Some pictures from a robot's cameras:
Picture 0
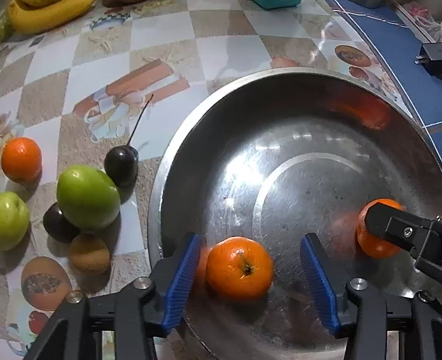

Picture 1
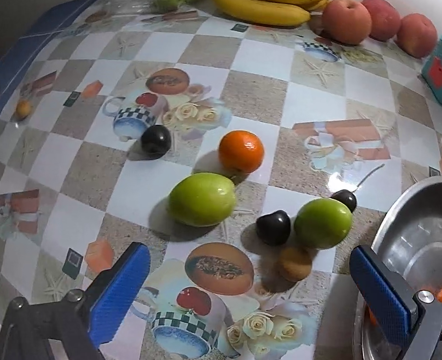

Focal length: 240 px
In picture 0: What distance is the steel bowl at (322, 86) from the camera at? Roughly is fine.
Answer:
170 millimeters
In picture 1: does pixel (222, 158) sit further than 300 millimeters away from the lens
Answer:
no
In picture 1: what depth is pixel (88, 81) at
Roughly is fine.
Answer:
269 millimeters
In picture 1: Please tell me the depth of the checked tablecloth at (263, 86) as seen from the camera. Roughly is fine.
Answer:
240 millimeters
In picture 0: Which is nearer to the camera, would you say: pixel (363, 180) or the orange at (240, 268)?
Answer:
the orange at (240, 268)
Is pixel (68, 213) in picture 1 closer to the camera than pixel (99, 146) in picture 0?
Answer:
no
